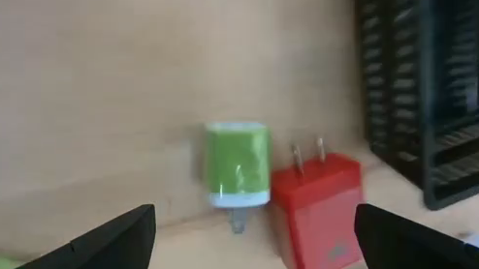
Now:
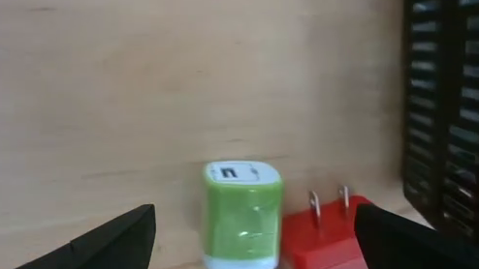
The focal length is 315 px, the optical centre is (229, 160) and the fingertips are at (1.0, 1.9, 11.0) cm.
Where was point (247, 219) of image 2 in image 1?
[241, 158]
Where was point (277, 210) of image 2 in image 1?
[266, 153]
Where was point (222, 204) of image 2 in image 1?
[220, 146]
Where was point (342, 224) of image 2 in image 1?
[321, 170]
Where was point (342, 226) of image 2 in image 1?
[321, 171]
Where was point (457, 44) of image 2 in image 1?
[392, 16]
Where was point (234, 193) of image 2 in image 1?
[229, 136]
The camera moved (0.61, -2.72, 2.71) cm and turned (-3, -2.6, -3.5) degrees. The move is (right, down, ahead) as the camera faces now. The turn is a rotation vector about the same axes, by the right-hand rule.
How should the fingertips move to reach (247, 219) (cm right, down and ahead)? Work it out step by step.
In image 1: (241, 158)
Lens distortion: small
Without the rotation = (241, 158) rotated by (3, 2.6, 3.5) degrees = (256, 143)
Shift in y = 143 − 219 = -76 px
Pixels from centre = 143 − 160 = -17 px
Depth = (focal length × move down − pixels from centre × move ahead) / shift = (315 × (-2.72) − (-17) × 2.71) / (-76) = (-856.8 − (-46.07)) / (-76) = -810.73 / (-76) = 10.7 cm
Right of the camera = (x − centre x) × depth / focal length = (247 − 229) × 10.7 / 315 = 0.6 cm
Down from the camera = (y − centre y) × depth / focal length = (219 − 160) × 10.7 / 315 = 2.0 cm
From the fingertips = (right, down, depth) − fingertips = (0.6, 2.0, 10.7) − (1.0, 1.9, 11.0) = (-0.4, 0.1, -0.3) cm
Between the fingers? yes
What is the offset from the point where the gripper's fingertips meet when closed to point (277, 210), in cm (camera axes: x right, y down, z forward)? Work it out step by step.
In image 1: (266, 153)
Lens distortion: small
Without the rotation = (266, 153) rotated by (3, 2.6, 3.5) degrees = (282, 139)
Shift in y = 139 − 210 = -71 px
Pixels from centre = 139 − 160 = -21 px
Depth = (focal length × move down − pixels from centre × move ahead) / shift = (315 × (-2.72) − (-21) × 2.71) / (-71) = (-856.8 − (-56.91)) / (-71) = -799.89 / (-71) = 11.3 cm
Right of the camera = (x − centre x) × depth / focal length = (277 − 229) × 11.3 / 315 = 1.7 cm
Down from the camera = (y − centre y) × depth / focal length = (210 − 160) × 11.3 / 315 = 1.8 cm
From the fingertips = (right, down, depth) − fingertips = (1.7, 1.8, 11.3) − (1.0, 1.9, 11.0) = (0.7, -0.1, 0.3) cm
Between the fingers? yes
